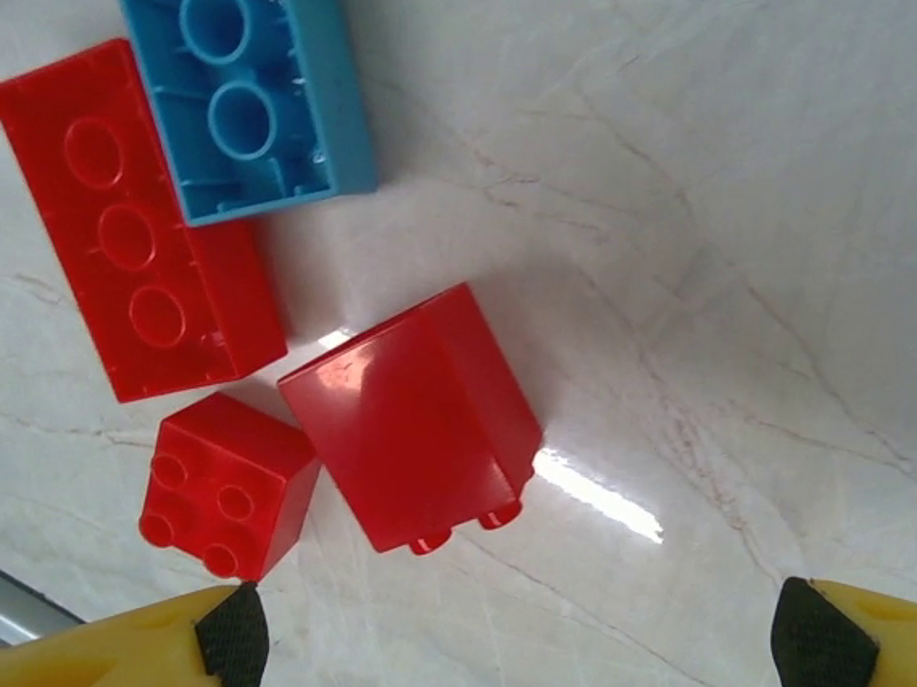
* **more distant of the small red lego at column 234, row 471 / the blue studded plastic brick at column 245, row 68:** the small red lego
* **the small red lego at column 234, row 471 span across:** 3.6 cm
